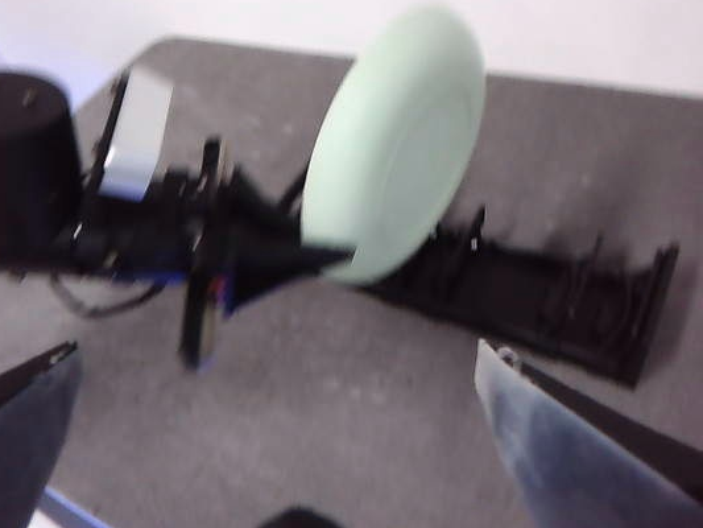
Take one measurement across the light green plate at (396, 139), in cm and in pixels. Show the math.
Physical size ≈ 19.8 cm
Edges: (337, 278), (450, 13)
Size in pixels = √((450 - 337)² + (278 - 13)²) = 288 px
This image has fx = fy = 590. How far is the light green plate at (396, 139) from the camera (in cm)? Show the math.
Depth = focal length × physical size / size in pixels = 590 × 19.8 / 288 = 40.6 cm
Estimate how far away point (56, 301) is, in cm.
77.5
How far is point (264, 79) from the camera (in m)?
1.01
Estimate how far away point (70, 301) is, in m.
0.77
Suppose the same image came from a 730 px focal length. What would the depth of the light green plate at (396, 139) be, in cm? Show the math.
Depth = focal length × physical size / size in pixels = 730 × 19.8 / 288 = 50.2 cm
